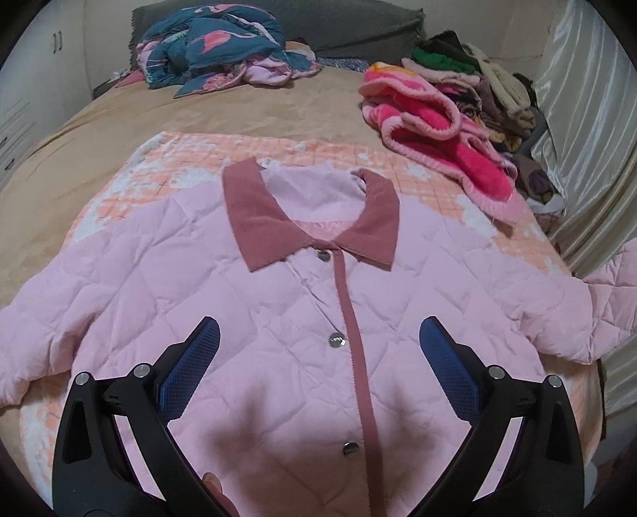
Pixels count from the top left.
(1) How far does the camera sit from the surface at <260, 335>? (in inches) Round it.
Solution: It's roughly 8 inches from the lens.
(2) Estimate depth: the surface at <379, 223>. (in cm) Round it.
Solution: 30 centimeters, roughly.
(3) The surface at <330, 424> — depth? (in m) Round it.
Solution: Close to 0.16 meters.
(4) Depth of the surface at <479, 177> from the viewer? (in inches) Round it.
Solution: The camera is 18 inches from the surface at <479, 177>.
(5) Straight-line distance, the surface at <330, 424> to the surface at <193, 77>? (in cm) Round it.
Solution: Approximately 110 centimeters.
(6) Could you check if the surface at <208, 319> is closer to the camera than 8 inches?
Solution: yes
